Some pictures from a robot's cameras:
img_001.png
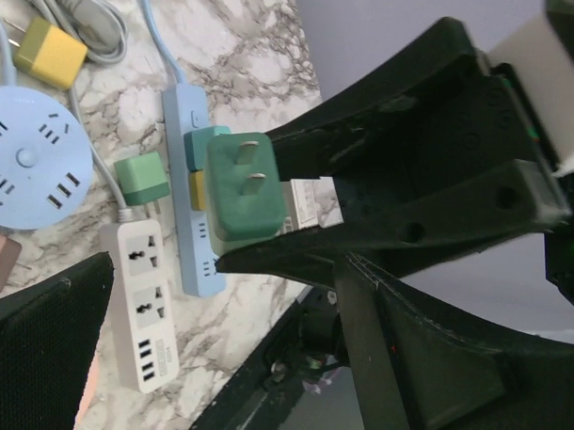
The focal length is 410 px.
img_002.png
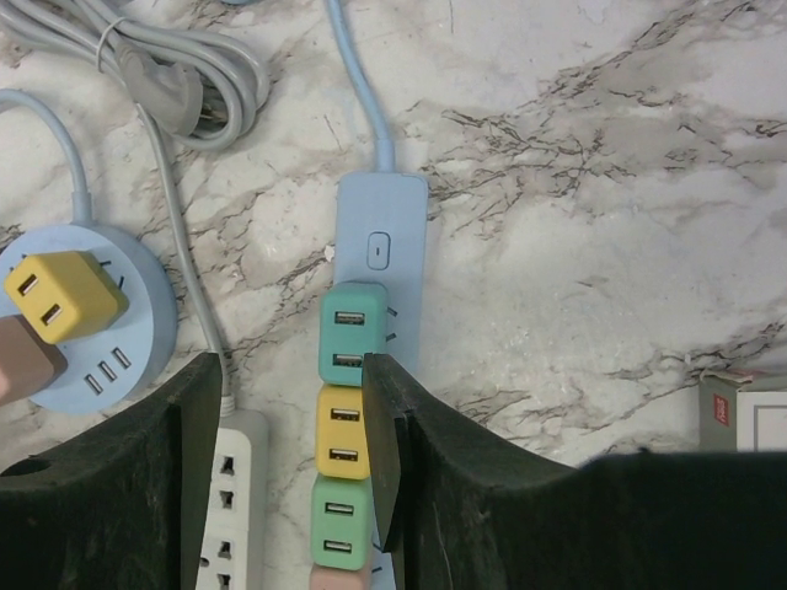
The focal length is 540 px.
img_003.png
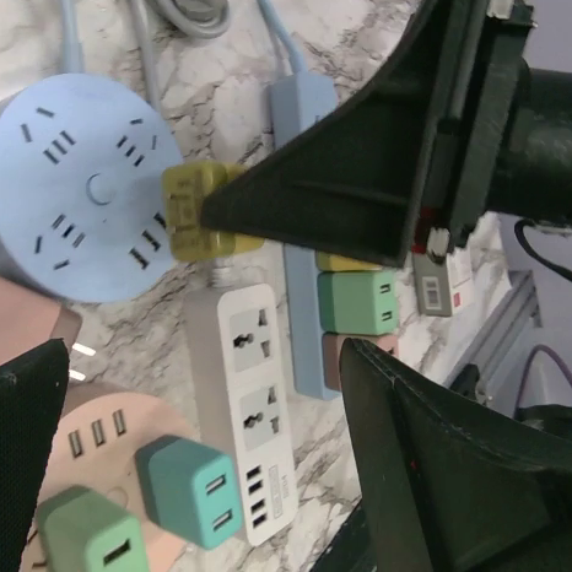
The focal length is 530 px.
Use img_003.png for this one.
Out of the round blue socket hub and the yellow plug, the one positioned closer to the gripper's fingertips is the yellow plug.
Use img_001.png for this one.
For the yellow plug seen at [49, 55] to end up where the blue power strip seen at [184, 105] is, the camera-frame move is 91 mm right, 11 mm down and 114 mm forward.
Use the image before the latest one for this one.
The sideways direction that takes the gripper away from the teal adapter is left.
